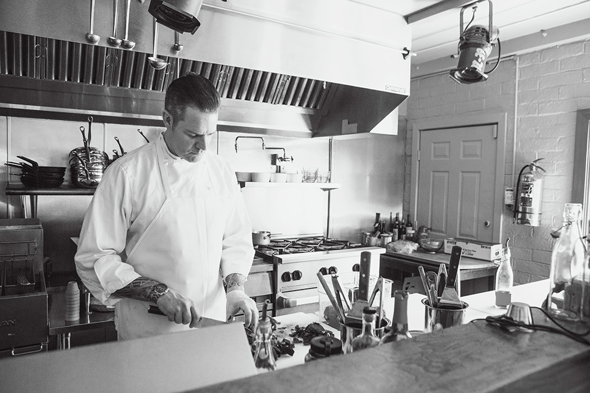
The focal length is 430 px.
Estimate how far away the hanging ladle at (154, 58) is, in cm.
250.6
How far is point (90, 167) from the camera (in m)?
3.228
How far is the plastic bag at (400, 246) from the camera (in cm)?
454.3
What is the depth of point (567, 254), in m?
1.390
